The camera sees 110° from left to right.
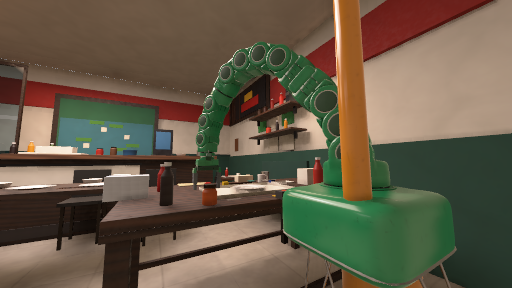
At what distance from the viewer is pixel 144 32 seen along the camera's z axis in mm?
2890

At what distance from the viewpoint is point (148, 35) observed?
116.47 inches

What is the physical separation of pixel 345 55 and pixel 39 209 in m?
3.530

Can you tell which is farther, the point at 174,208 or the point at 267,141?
the point at 267,141

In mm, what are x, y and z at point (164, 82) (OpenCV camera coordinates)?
(-2365, -1590, 4697)

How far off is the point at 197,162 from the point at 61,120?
492.8 cm

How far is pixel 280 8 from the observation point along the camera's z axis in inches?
96.54

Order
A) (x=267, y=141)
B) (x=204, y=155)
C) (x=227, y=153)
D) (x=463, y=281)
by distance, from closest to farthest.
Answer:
(x=204, y=155)
(x=463, y=281)
(x=267, y=141)
(x=227, y=153)

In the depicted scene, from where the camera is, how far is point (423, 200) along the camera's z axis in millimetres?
364

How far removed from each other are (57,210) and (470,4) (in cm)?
465.8

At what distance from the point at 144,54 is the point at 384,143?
4.184 metres

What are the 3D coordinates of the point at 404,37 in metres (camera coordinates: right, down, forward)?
(1.429, -1.025, 1.748)

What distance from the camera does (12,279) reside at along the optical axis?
147.8 centimetres

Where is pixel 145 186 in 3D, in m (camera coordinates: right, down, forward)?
(-0.590, 0.227, 0.970)

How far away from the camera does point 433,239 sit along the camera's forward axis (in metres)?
0.340

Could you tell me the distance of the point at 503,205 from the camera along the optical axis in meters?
1.222

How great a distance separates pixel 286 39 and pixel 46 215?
13.685 feet

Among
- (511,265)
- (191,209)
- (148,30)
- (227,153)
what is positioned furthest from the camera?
(227,153)

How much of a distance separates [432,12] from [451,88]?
2.277ft

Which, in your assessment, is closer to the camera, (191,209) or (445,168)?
(191,209)

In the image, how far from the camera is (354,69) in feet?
1.196

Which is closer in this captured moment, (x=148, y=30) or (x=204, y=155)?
(x=204, y=155)

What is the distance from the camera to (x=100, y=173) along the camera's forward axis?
2463 mm
